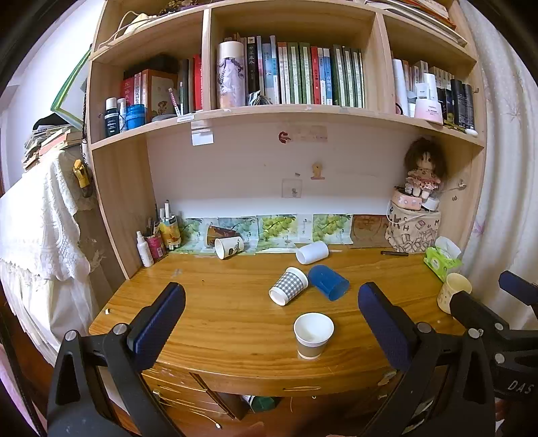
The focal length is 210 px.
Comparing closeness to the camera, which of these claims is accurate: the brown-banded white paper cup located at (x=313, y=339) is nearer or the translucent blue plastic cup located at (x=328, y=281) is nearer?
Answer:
the brown-banded white paper cup is nearer
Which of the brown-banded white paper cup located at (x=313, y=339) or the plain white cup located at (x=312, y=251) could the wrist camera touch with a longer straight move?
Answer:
the plain white cup
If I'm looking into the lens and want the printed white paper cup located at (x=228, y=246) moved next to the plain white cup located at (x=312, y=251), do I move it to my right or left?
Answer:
left
